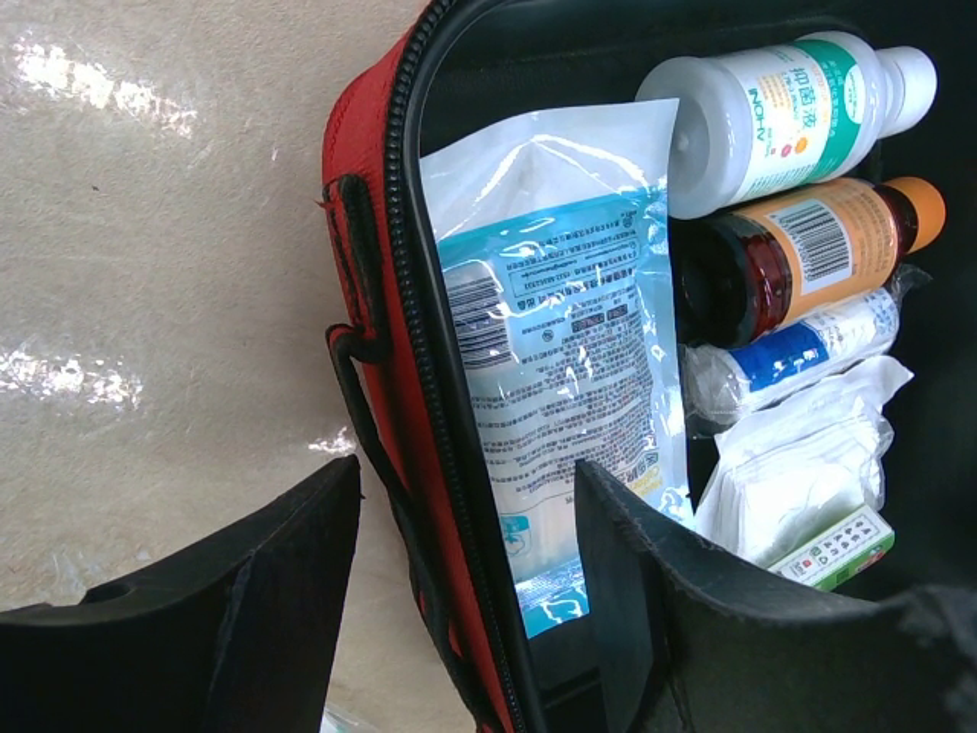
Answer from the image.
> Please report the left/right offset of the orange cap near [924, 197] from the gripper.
Close to 6.4 inches right.
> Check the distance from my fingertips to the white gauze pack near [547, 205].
I'd put it at 3.1 inches.
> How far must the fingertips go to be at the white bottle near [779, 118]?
The white bottle near [779, 118] is 5.1 inches away.
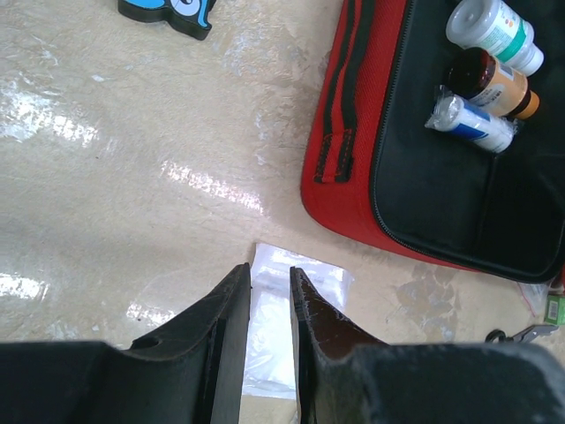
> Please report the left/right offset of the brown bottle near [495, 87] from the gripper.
Close to 7.5 inches right.
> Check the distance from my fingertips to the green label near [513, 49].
I'd put it at 12.5 inches.
